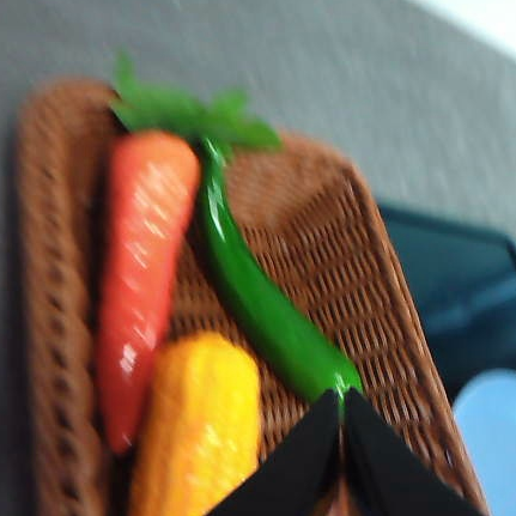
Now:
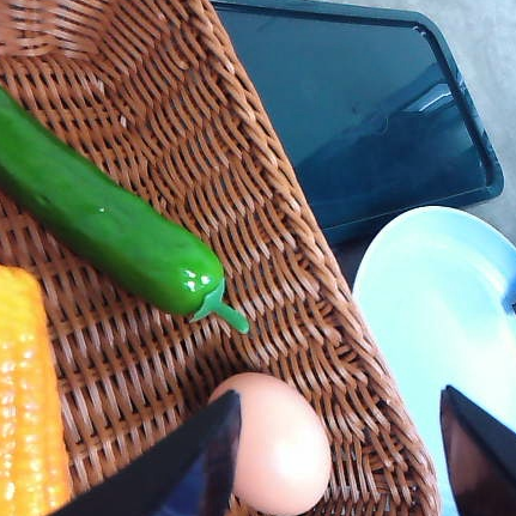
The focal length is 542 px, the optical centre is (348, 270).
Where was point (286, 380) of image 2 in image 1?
hidden
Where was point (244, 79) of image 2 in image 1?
[394, 258]
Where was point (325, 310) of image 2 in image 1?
[435, 436]
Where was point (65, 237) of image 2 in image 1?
[259, 344]
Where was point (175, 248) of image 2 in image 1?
[335, 363]
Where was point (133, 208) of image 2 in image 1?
[310, 331]
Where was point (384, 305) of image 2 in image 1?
hidden
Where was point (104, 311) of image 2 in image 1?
[270, 405]
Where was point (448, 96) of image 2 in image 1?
out of view
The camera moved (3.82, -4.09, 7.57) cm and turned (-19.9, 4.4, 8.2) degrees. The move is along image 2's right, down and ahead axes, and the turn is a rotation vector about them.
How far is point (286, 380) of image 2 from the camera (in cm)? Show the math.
Match in image 1: hidden, so can't triangulate
Depth ~ 24.3 cm
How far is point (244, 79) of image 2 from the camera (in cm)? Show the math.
Match in image 1: (394, 258)
Lens distortion: small
With the camera's turn undone = (394, 258) rotated by (19.9, -4.4, -8.2) degrees = (337, 57)
Disparity in x = 337 - 244 = 93 px
Pixels from centre = 337 - 348 = -11 px
Depth = (focal length * move right - pixels from centre * move ahead) / disparity = (542 * 3.82 - (-11) * 7.57) / 93 = (2070.44 - (-83.27)) / 93 = 2153.71 / 93 = 23.2 cm
